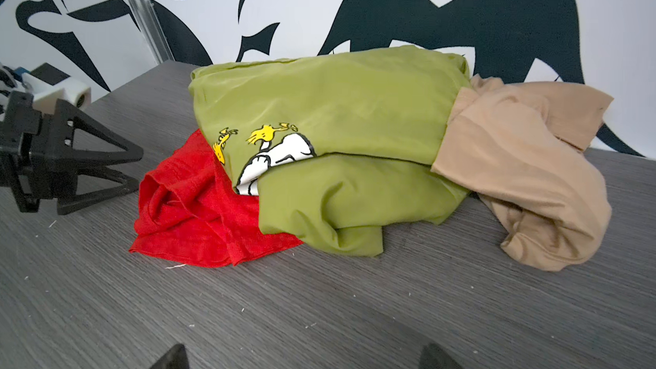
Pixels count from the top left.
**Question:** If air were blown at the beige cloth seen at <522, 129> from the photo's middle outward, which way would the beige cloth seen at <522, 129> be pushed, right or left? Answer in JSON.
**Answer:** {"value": "right"}

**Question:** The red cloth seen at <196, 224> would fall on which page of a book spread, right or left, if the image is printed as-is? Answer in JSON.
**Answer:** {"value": "left"}

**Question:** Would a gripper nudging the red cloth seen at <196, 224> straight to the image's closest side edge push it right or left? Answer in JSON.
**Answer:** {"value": "left"}

